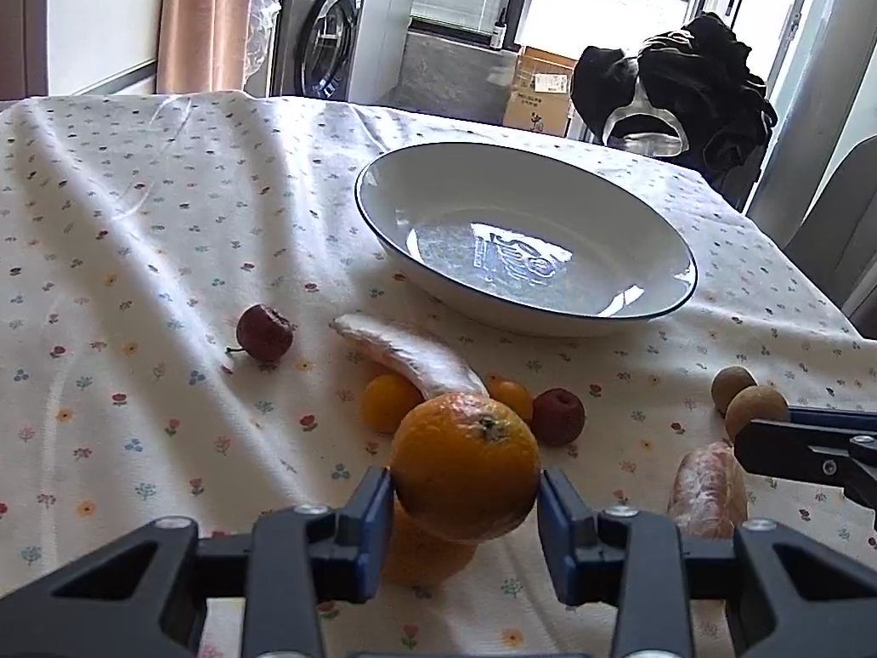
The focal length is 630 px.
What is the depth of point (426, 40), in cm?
270.9
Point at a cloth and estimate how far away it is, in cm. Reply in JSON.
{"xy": [19, 382], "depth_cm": 22.7}
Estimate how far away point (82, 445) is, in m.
0.215
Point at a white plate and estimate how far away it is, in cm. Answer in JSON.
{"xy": [525, 243], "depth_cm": 40.8}
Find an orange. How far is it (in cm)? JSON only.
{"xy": [464, 455], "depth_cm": 13.8}
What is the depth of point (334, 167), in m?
0.450
